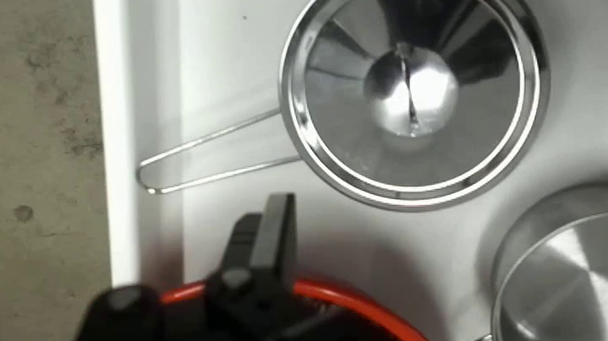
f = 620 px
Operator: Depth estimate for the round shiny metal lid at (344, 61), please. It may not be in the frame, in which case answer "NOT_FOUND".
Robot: About 9.0 inches.
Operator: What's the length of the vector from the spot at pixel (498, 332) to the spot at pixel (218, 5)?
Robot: About 6.9 inches.
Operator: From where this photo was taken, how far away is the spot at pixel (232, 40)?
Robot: 10.1 inches from the camera.
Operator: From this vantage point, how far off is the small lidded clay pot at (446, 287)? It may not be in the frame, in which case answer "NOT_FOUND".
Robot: NOT_FOUND
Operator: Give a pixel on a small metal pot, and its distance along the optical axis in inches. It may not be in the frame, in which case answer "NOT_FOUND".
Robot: (582, 278), 10.3 inches
